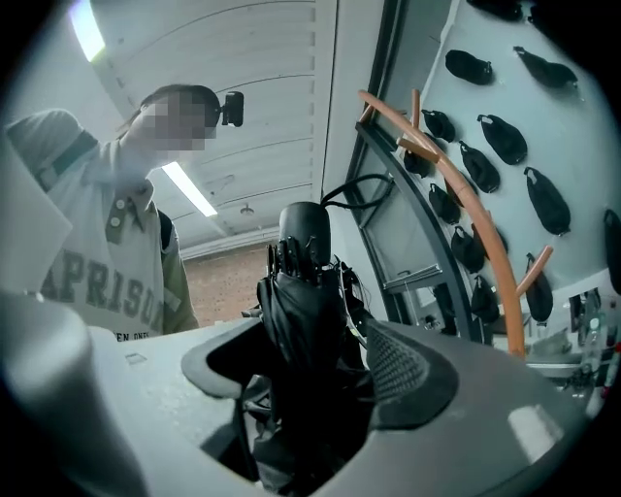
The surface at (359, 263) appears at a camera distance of 166 cm.
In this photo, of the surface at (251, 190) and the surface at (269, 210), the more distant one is the surface at (269, 210).
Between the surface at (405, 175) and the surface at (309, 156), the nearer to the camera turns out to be the surface at (405, 175).
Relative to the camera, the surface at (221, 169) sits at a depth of 161 cm.
